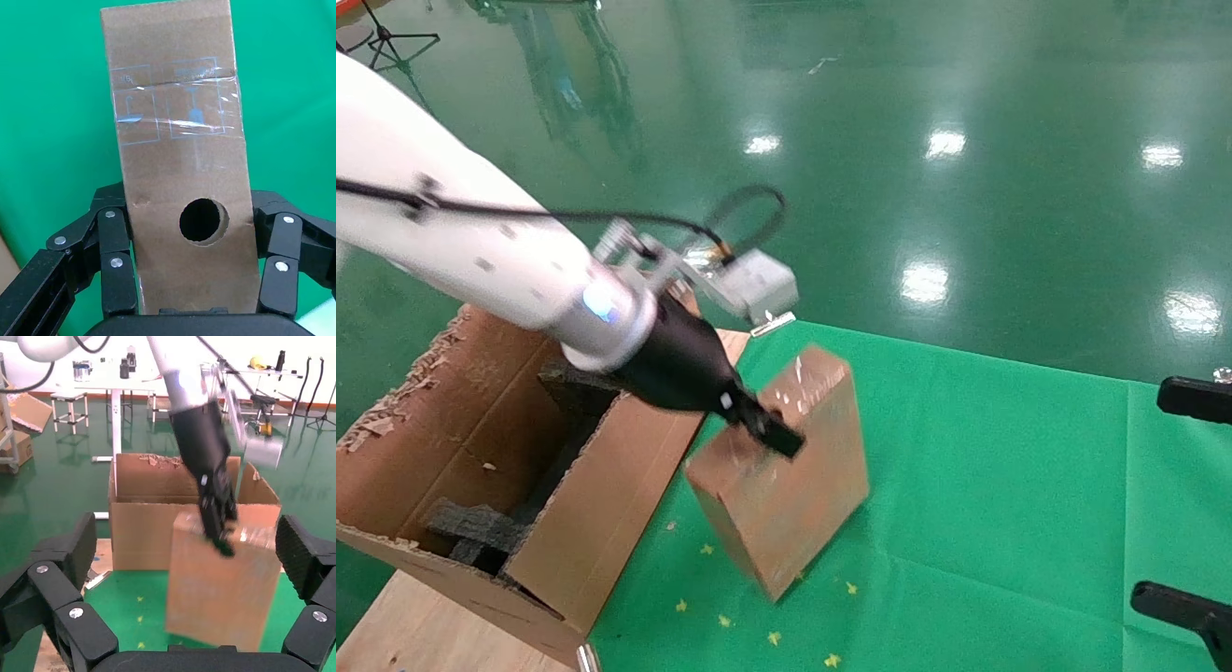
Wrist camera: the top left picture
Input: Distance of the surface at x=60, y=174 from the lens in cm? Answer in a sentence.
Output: From the lens, the surface at x=60, y=174 is about 39.4 centimetres away.
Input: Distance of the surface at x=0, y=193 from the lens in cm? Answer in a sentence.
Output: From the lens, the surface at x=0, y=193 is about 38.4 centimetres away.
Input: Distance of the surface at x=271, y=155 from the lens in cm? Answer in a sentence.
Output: From the lens, the surface at x=271, y=155 is about 44.2 centimetres away.
